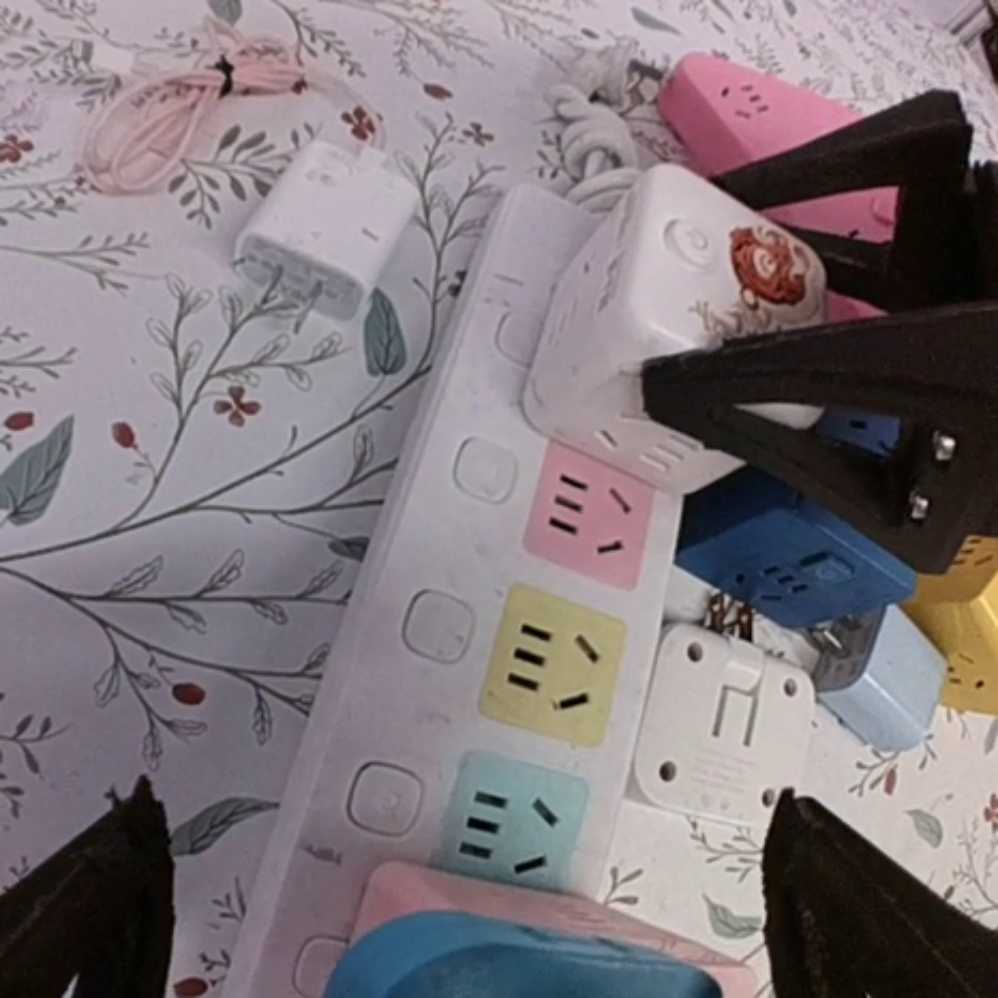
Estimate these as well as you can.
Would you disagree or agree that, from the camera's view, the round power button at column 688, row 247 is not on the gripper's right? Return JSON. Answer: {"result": "disagree"}
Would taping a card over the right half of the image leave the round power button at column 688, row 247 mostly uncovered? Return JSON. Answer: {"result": "no"}
